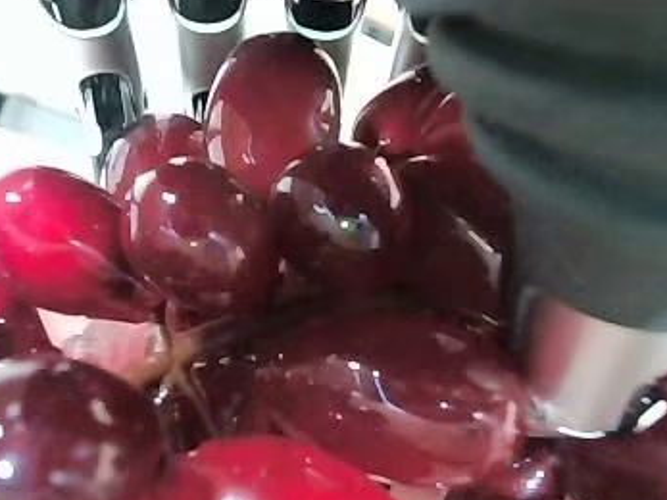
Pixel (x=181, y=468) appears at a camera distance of 6.9 cm.
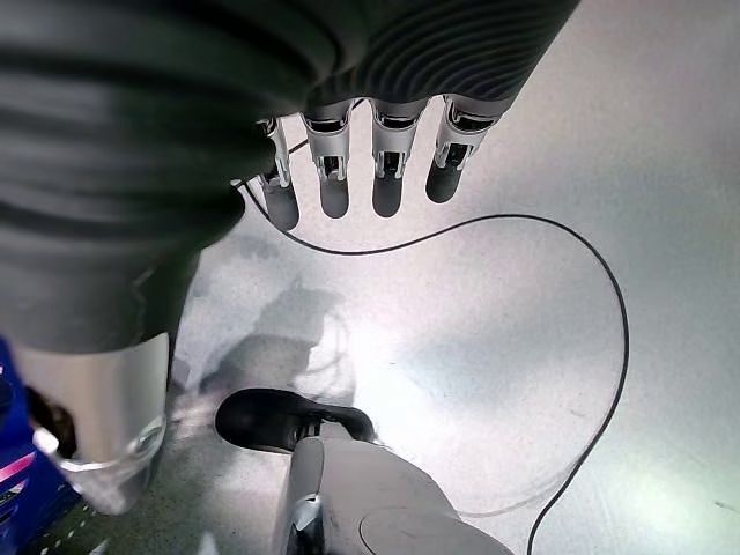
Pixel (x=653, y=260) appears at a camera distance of 55.7 cm.
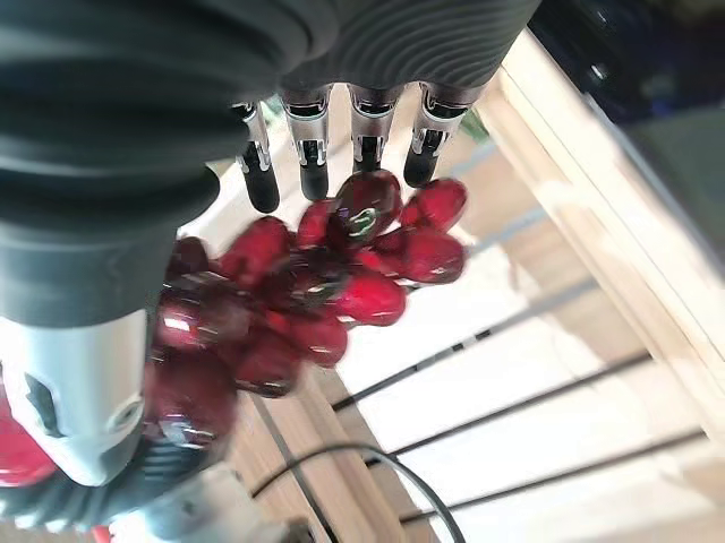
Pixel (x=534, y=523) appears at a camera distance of 34.4 cm.
